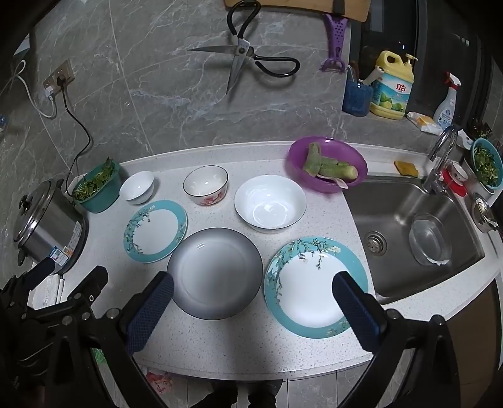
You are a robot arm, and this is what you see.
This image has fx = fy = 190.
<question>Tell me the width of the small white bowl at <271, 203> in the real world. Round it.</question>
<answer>Approximately 16 centimeters</answer>
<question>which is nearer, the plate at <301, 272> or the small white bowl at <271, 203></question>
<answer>The plate</answer>
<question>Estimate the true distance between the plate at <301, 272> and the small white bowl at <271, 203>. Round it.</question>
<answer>Approximately 20 centimeters</answer>
